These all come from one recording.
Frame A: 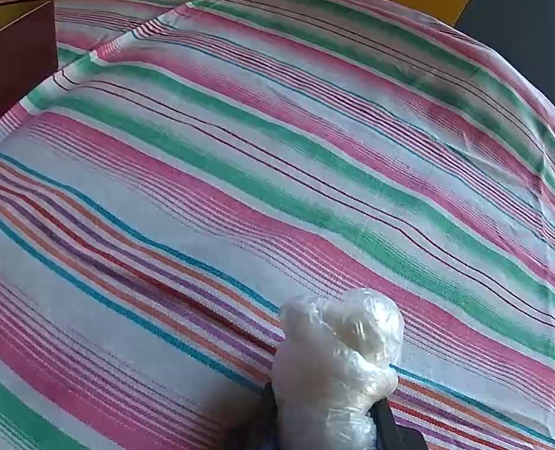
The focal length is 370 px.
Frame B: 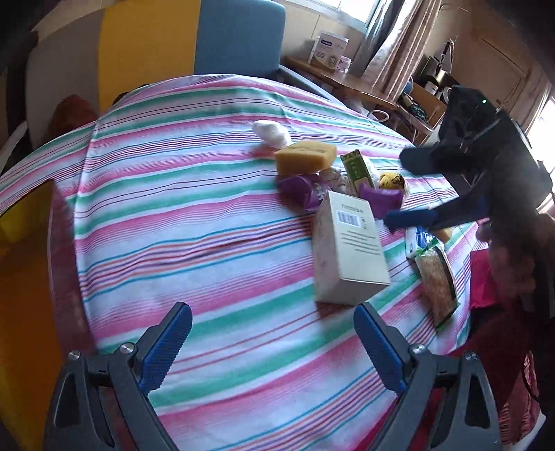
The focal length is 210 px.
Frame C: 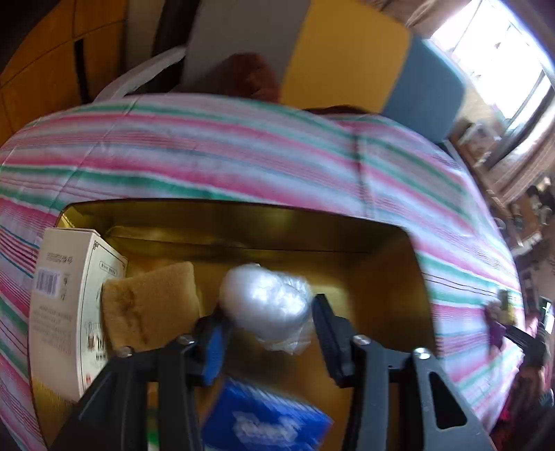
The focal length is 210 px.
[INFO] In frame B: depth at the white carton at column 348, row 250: 16.6cm
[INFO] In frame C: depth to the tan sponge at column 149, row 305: 9.0cm
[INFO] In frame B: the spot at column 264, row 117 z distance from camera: 32.8cm
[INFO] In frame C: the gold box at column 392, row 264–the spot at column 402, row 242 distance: 2.3cm
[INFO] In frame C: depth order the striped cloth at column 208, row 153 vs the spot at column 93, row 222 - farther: the striped cloth at column 208, row 153
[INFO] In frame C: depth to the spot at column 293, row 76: 55.2cm
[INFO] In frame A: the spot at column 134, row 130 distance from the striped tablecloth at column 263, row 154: 6.5cm
